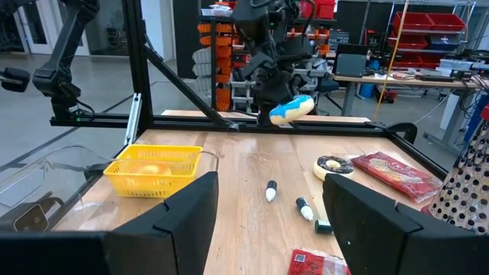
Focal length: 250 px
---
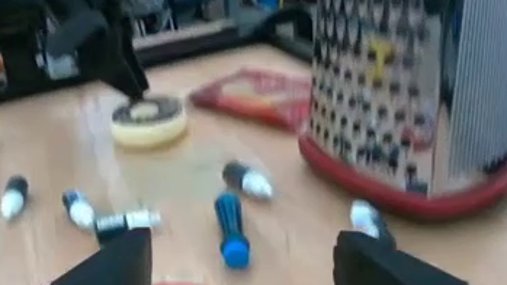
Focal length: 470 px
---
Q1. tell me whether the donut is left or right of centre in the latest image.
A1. Left

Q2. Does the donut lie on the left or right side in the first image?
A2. Right

